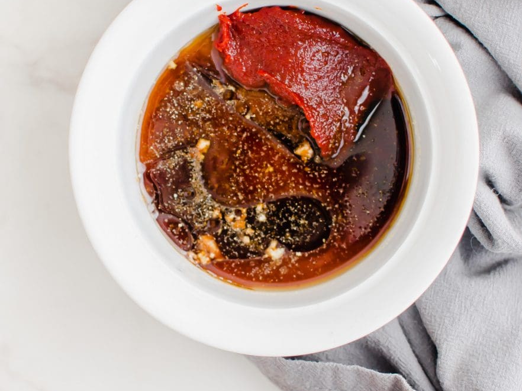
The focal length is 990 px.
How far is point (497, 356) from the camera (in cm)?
41.9
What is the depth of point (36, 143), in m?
0.442
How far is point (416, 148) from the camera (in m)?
0.386
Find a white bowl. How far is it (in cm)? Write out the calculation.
Location: (129, 205)
Edges: (94, 51), (448, 254)
Size in pixels = sqrt((448 - 94)^2 + (254 - 51)^2) = 408 px
Physical size: about 15.4 cm
Depth = focal length * physical size / size in pixels = 990 * 15.4 / 408 = 37.4 cm
